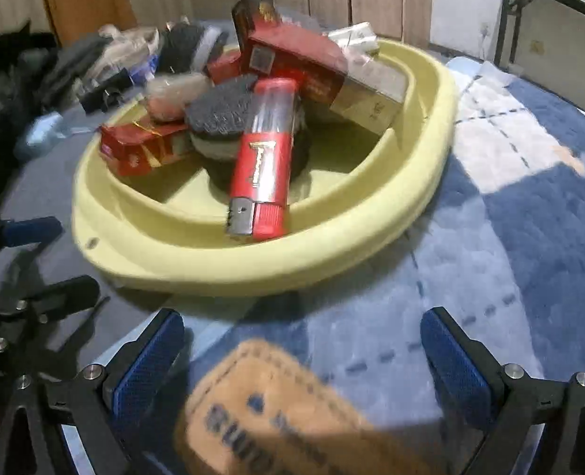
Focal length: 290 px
**Question:** Could you estimate how far the surface at (280, 204) is from the camera?
**Answer:** 11.6 centimetres

**Question:** Could you estimate how far the surface at (453, 6) is from the camera?
**Answer:** 118.6 centimetres

**Question:** Could you estimate how far the surface at (495, 181) is from the camera?
**Answer:** 13.8 centimetres

**Question:** Could you estimate how far the surface at (372, 305) is from the camera?
**Answer:** 11.5 centimetres

